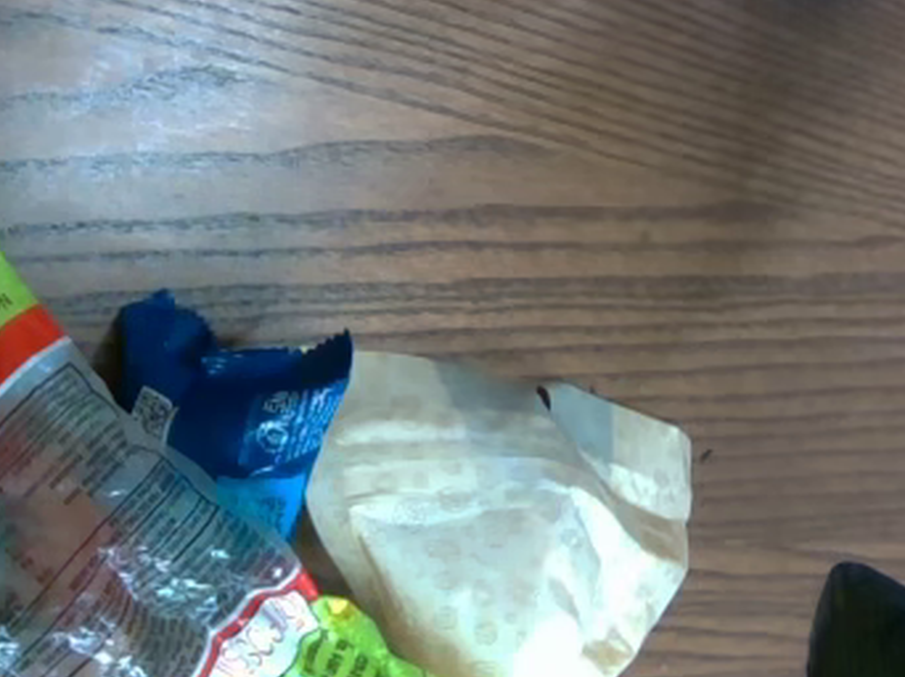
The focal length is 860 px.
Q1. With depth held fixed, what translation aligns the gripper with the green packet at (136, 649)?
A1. left 39 mm, then down 57 mm

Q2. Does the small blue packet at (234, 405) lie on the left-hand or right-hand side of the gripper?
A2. left

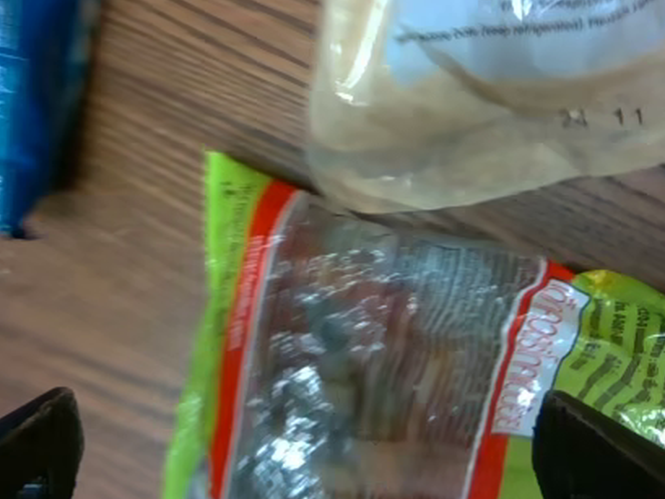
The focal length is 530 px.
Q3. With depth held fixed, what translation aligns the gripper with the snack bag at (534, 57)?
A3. right 45 mm, then up 58 mm

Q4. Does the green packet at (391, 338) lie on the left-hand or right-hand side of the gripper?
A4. right

